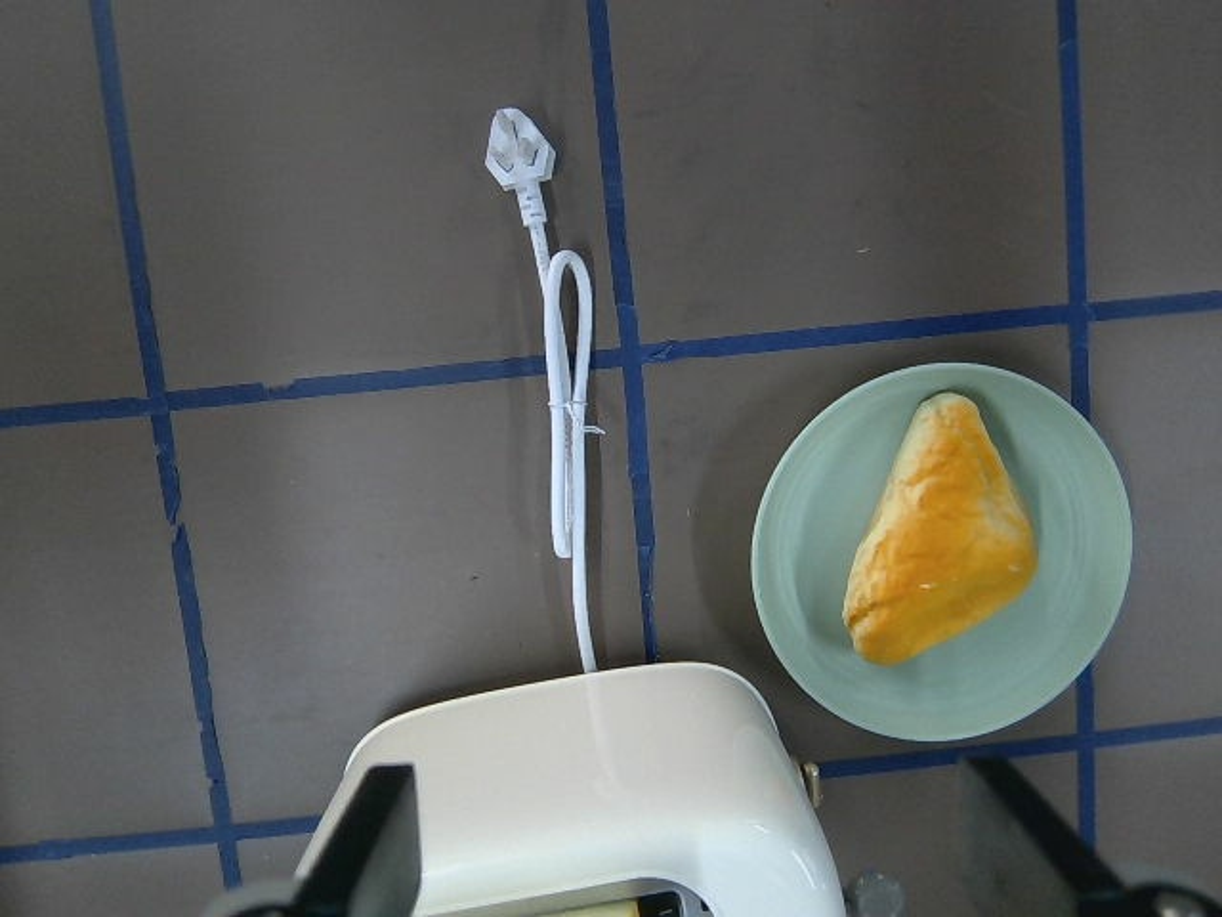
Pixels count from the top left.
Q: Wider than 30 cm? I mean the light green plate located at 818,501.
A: No
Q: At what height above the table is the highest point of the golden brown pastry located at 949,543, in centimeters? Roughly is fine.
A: 5
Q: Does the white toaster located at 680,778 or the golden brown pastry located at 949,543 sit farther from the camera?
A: golden brown pastry
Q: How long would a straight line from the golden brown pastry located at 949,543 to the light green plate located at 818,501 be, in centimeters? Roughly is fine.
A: 7
